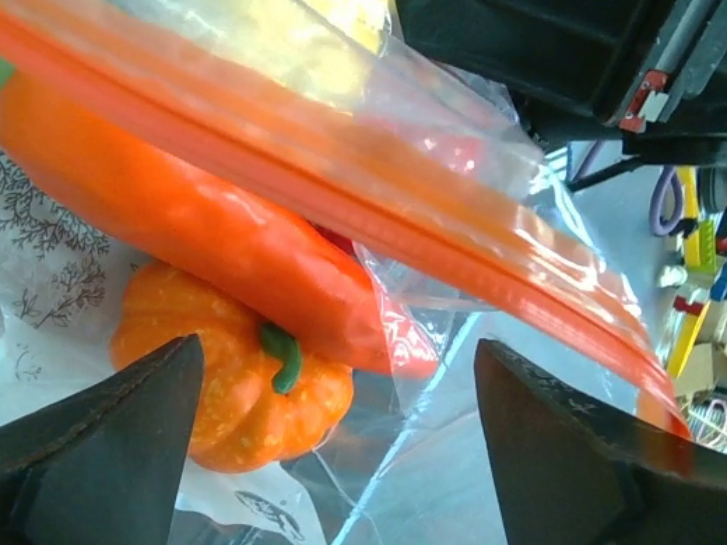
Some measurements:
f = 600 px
The lateral offset of the pepper at (165,206) from the gripper fingertips is 43 millimetres left.
The lateral offset of the orange pumpkin at (277,393) from the gripper fingertips is 18 millimetres left.
Along where the gripper points, the separation between its tips and the orange pumpkin at (277,393) is 10 millimetres.
The remaining forward travel before the fingers are even with the pepper at (165,206) is 30 millimetres.
